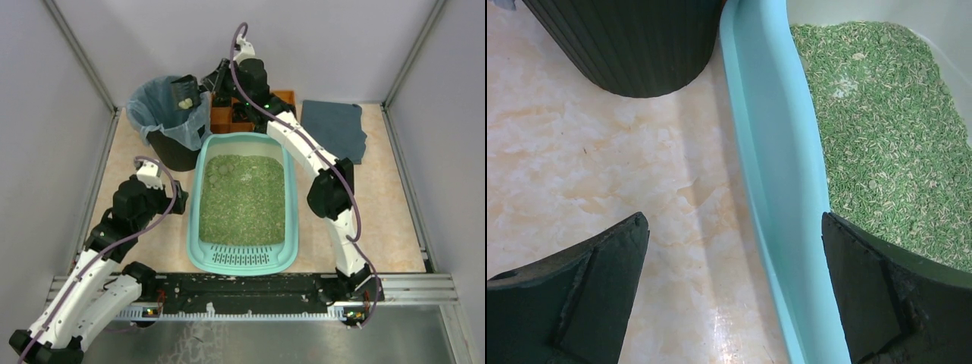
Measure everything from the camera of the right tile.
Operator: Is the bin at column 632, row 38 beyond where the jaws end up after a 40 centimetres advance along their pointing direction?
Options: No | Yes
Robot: No
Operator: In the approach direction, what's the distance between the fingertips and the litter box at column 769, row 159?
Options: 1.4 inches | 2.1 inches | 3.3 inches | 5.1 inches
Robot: 3.3 inches
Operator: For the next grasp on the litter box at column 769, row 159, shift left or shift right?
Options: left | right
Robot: right
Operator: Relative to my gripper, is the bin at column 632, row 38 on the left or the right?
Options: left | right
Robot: left
